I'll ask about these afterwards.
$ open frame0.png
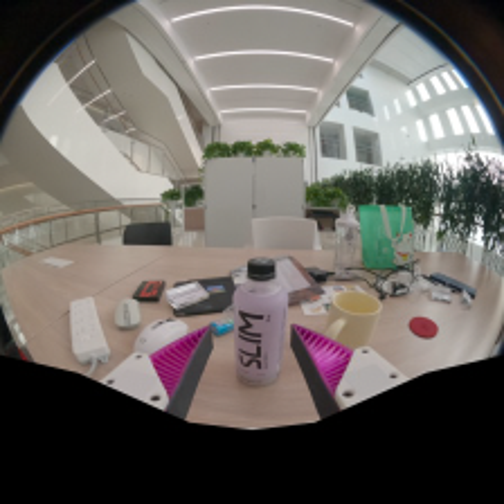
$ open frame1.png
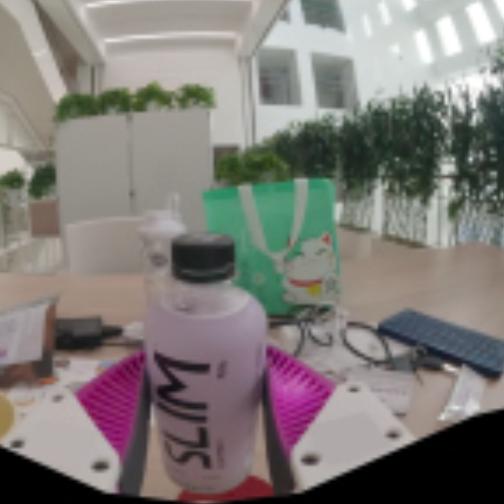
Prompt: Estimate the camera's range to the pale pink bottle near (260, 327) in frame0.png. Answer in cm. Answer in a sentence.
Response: Seen from the camera, the pale pink bottle near (260, 327) in frame0.png lies at a depth of 19.9 cm.

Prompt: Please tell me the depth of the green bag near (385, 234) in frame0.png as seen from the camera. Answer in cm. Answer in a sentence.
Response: Seen from the camera, the green bag near (385, 234) in frame0.png lies at a depth of 64.4 cm.

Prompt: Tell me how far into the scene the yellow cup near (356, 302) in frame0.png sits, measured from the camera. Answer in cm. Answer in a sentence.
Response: The z-distance from the camera to the yellow cup near (356, 302) in frame0.png is 32.3 cm.

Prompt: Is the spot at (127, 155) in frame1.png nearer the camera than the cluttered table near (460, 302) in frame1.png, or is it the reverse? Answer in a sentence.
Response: In the comparison between the spot at (127, 155) in frame1.png and the cluttered table near (460, 302) in frame1.png, the closer to the camera is the cluttered table near (460, 302) in frame1.png.

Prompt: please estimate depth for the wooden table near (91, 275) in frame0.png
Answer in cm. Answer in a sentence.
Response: The distance between the camera and the wooden table near (91, 275) in frame0.png comes out to 57.5 cm.

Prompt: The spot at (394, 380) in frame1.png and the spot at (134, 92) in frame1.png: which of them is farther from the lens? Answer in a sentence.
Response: Of the spot at (394, 380) in frame1.png and the spot at (134, 92) in frame1.png, the one with the larger depth is the spot at (134, 92) in frame1.png.

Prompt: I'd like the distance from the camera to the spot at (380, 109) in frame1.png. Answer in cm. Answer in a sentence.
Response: Judging by eye, the spot at (380, 109) in frame1.png is 289.0 cm from the camera.

